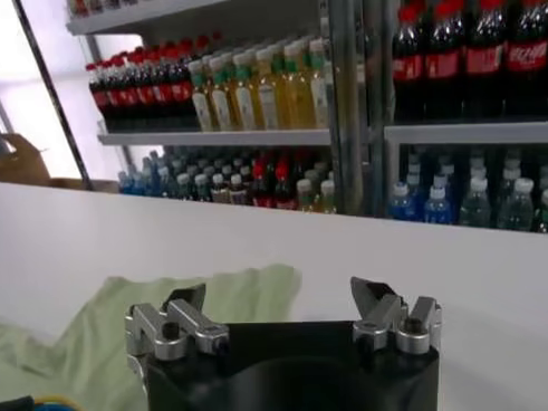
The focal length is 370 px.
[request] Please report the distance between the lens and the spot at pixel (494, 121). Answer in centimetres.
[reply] 73.8 cm
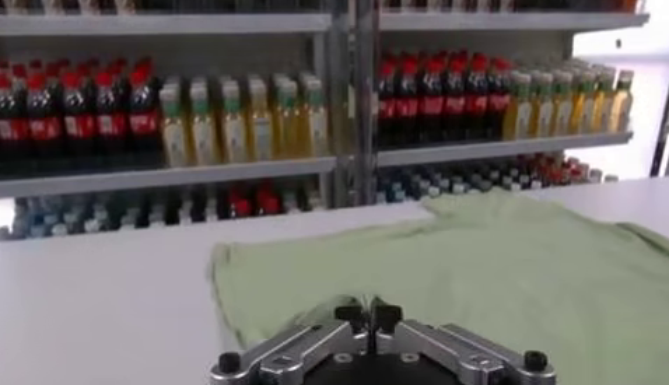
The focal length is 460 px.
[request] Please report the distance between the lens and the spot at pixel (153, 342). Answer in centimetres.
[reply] 43.1 cm
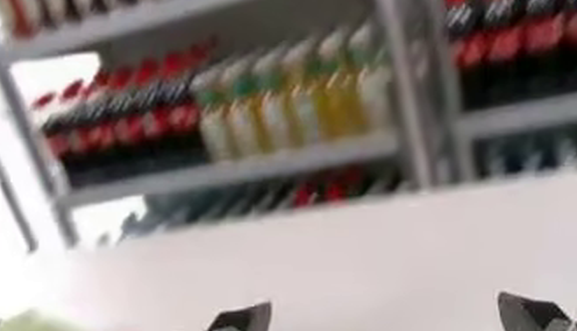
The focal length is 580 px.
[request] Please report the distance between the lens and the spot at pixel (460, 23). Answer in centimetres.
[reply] 104.0 cm
